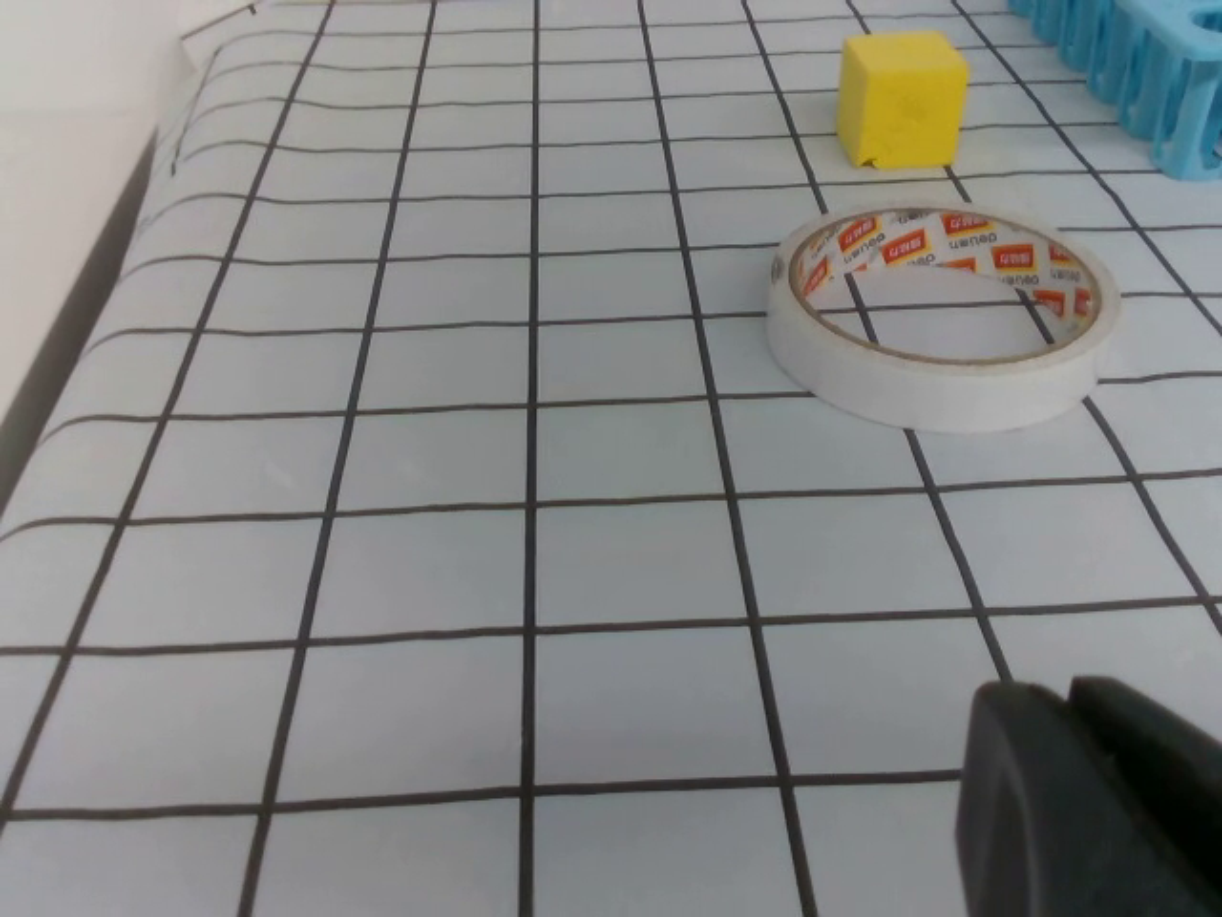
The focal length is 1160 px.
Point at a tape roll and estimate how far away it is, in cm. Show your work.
Pixel: (892, 386)
Endpoints: (768, 318), (1116, 318)
Size in the image = 1116 - 768 = 348 px
Actual size: about 9.3 cm
Depth = focal length * actual size / size in the image = 1160 * 9.3 / 348 = 31.0 cm
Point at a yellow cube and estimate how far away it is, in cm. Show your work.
Pixel: (902, 77)
Endpoints: (839, 99), (965, 99)
Size in the image = 965 - 839 = 126 px
Actual size: about 4.6 cm
Depth = focal length * actual size / size in the image = 1160 * 4.6 / 126 = 42.3 cm
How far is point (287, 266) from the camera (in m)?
0.385
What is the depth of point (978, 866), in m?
0.110
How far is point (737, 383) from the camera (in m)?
0.331
